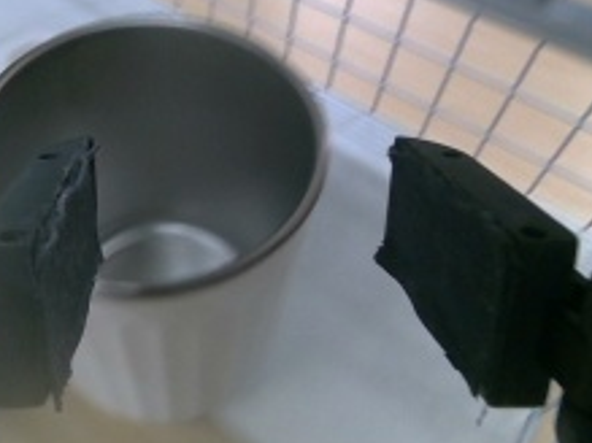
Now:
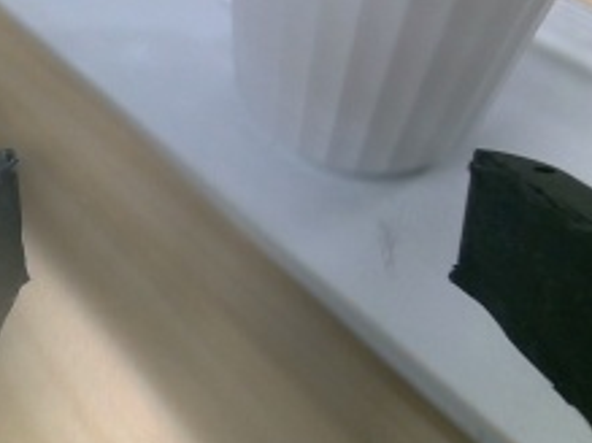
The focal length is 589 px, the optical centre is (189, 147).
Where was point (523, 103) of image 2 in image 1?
[335, 206]
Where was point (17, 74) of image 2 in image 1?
out of view
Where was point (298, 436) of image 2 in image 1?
out of view
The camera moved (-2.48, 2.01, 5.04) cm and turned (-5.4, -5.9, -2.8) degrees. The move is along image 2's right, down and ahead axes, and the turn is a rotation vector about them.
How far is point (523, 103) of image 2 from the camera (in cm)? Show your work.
In image 1: (335, 206)
Lens distortion: small
Corrected for the turn = (335, 206) rotated by (5.4, 5.9, 2.8) degrees = (398, 160)
Parallax in x = 398 - 523 = -125 px
Pixels from centre = 398 - 189 = 209 px
Depth = (focal length * move right - pixels from centre * move ahead) / parallax = (589 * (-2.48) - 209 * 5.04) / (-125) = (-1460.72 - 1053.36) / (-125) = -2514.08 / (-125) = 20.1 cm
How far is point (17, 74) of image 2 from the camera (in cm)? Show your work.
In image 1: out of view, so can't triangulate
Depth ≈ 23.4 cm
